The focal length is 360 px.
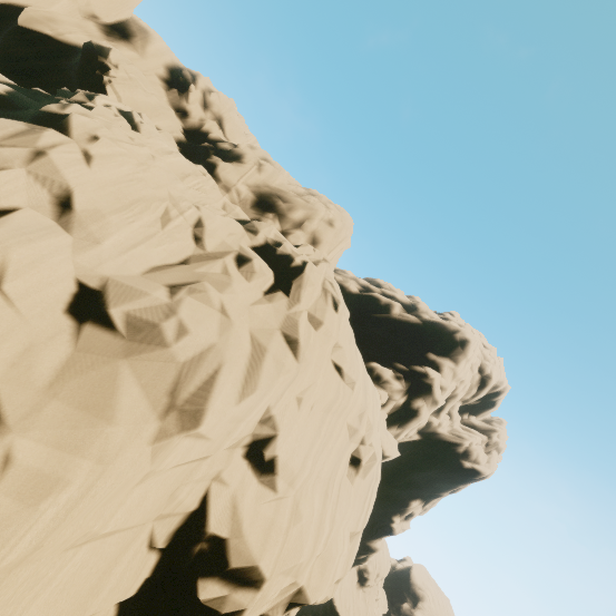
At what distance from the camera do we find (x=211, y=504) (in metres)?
9.68

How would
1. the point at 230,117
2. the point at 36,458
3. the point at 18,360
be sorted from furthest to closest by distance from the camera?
1. the point at 230,117
2. the point at 18,360
3. the point at 36,458

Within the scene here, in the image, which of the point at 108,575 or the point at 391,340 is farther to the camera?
the point at 391,340

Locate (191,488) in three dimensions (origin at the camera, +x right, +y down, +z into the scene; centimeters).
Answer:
(-297, 463, 921)

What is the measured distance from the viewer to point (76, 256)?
9.64m

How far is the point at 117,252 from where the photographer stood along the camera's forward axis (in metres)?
10.6

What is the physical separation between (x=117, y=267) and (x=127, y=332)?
233 centimetres

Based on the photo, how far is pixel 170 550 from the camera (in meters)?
9.50

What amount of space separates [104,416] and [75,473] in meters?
1.19

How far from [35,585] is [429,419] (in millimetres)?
33654

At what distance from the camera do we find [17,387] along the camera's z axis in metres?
7.02

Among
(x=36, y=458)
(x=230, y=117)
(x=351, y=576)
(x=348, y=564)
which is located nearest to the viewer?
(x=36, y=458)

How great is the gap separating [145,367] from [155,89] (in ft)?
82.8

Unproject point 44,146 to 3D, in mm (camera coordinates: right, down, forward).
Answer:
(-7421, -4550, 10470)

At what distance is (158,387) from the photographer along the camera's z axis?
844 centimetres

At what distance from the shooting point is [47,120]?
11803 mm

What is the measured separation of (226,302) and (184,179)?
963 centimetres

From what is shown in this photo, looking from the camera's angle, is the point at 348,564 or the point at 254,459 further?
the point at 348,564

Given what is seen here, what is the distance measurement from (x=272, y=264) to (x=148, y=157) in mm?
6306

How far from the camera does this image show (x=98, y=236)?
10429 millimetres

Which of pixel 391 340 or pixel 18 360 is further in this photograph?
pixel 391 340

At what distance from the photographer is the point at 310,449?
1219cm

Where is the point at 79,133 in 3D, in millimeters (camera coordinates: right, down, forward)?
(-7227, -5551, 11751)
